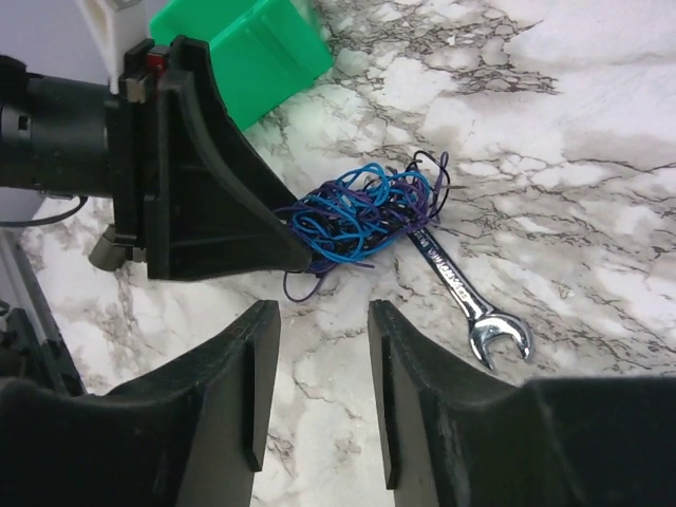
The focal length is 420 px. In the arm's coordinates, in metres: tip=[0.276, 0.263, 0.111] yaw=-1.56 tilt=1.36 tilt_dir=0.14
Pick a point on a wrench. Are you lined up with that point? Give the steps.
Wrench: at (489, 322)
Going straight down, the gripper lands at: (419, 359)
Error right in the picture: about 0.040 m
Error up in the picture: about 0.013 m
Picture right, in the arm's axes = (cos(yaw), sin(yaw)) = (cos(-1.56), sin(-1.56)) = (0.011, -1.000)
Picture up, in the arm's axes = (-sin(yaw), cos(yaw)) = (1.000, 0.011)
Move = error right * picture right + error up * picture up = 0.040 * (0.011, -1.000) + 0.013 * (1.000, 0.011) = (0.013, -0.040) m
New position = tip + move = (0.276, 0.263) + (0.013, -0.040) = (0.289, 0.223) m
Length of the move = sqrt(0.013^2 + (-0.040)^2) = 0.042 m
Lined up (within 0.02 m)? 0.042 >= 0.02, so no
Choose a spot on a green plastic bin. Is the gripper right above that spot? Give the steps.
Green plastic bin: at (270, 53)
Going straight down, the gripper lands at: (419, 359)
Error right in the picture: about -0.075 m
Error up in the picture: about 0.228 m
Picture right, in the arm's axes = (cos(yaw), sin(yaw)) = (cos(-1.56), sin(-1.56)) = (0.011, -1.000)
Picture up, in the arm's axes = (-sin(yaw), cos(yaw)) = (1.000, 0.011)
Move = error right * picture right + error up * picture up = -0.075 * (0.011, -1.000) + 0.228 * (1.000, 0.011) = (0.227, 0.078) m
New position = tip + move = (0.276, 0.263) + (0.227, 0.078) = (0.503, 0.341) m
Length of the move = sqrt(0.227^2 + 0.078^2) = 0.240 m
Lined up (within 0.02 m)? 0.240 >= 0.02, so no
